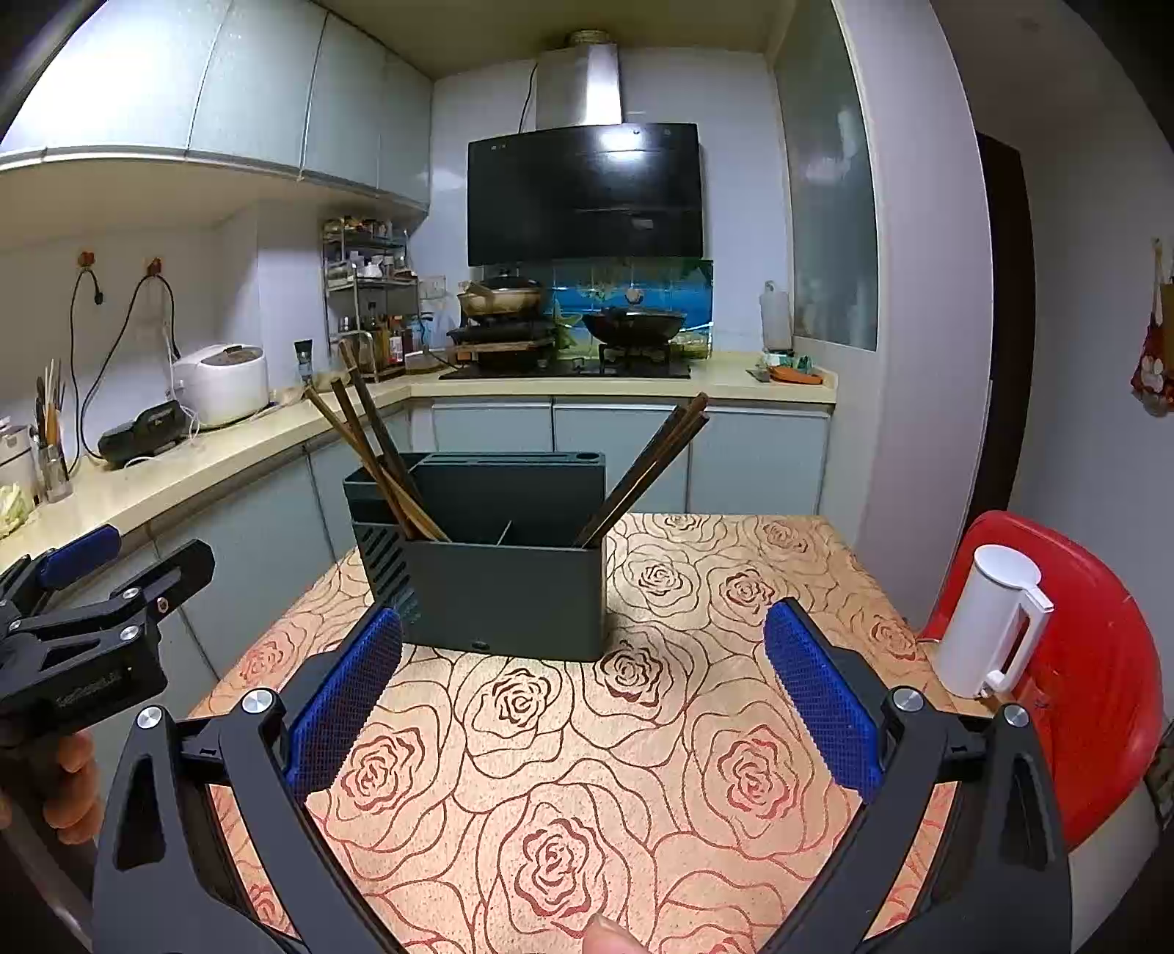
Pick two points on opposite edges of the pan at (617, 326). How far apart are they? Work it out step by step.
Actual size ~ 28.4 cm
Edges: (585, 325), (679, 331)
Size in pixels = sqrt((679 - 585)**2 + (331 - 325)**2) = 94 px
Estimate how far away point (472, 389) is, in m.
1.218
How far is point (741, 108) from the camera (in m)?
1.201
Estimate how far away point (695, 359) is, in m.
1.578
